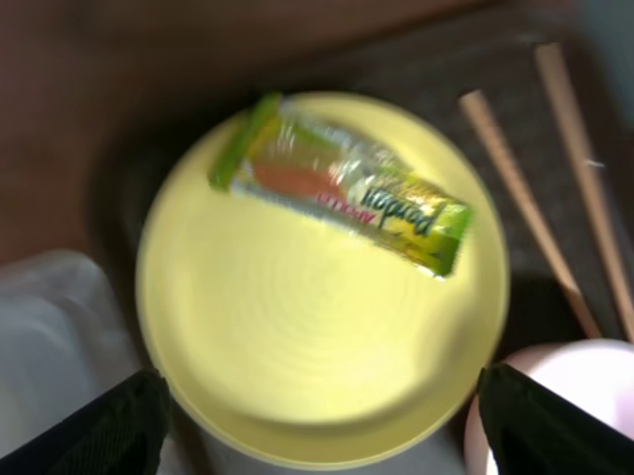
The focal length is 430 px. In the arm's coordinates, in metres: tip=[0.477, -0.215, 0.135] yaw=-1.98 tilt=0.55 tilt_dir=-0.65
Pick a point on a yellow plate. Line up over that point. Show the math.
Yellow plate: pixel (320, 348)
Where the gripper would land: (279, 321)
Gap right in the image ≈ 0.022 m
Gap up in the image ≈ -0.016 m
Image right, in the arm's axes = (cos(yaw), sin(yaw)) = (cos(-1.98), sin(-1.98)) = (-0.398, -0.917)
Image up, in the arm's axes = (-sin(yaw), cos(yaw)) = (0.917, -0.398)
Move = gap right · image right + gap up · image up = 0.022 · (-0.398, -0.917) + (-0.016) · (0.917, -0.398) = (-0.023, -0.014) m
New position = tip + move = (0.477, -0.215) + (-0.023, -0.014) = (0.454, -0.229) m
Distance to move = √((-0.023)² + (-0.014)²) = 0.027 m
Lined up before moving (within 0.02 m)? 0.027 ≥ 0.02, so no
